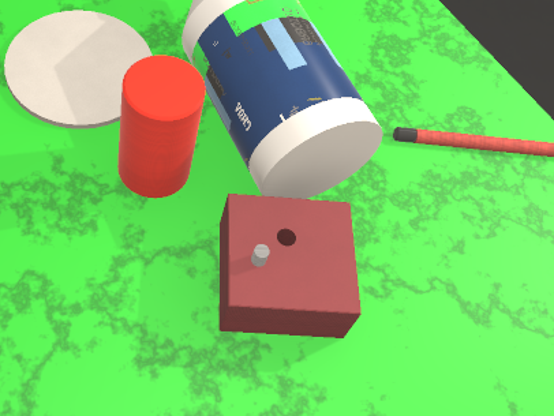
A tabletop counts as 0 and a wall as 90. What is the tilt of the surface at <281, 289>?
0 deg
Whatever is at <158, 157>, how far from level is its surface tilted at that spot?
90 deg
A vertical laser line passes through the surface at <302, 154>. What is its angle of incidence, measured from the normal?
90 deg
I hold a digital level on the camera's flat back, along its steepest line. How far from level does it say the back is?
32 deg
